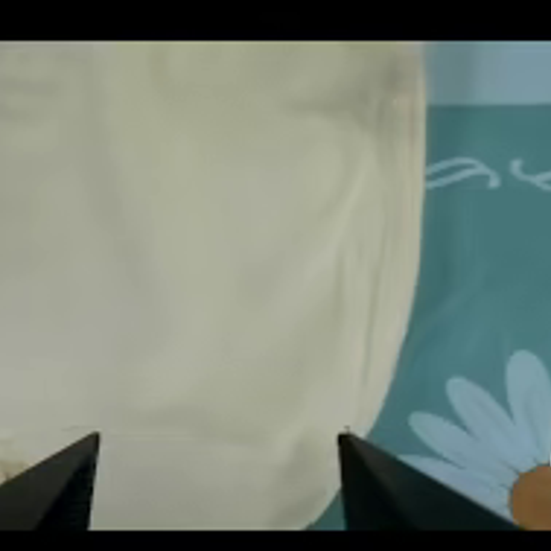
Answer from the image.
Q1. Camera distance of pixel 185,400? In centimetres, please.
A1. 27.2 centimetres

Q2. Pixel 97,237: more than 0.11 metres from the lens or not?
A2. yes

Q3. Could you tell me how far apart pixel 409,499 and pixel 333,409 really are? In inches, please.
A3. 4.1 inches

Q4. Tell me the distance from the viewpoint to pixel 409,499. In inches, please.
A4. 5.8 inches

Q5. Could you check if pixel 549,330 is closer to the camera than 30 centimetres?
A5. yes

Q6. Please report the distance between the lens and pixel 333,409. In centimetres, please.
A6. 25.1 centimetres

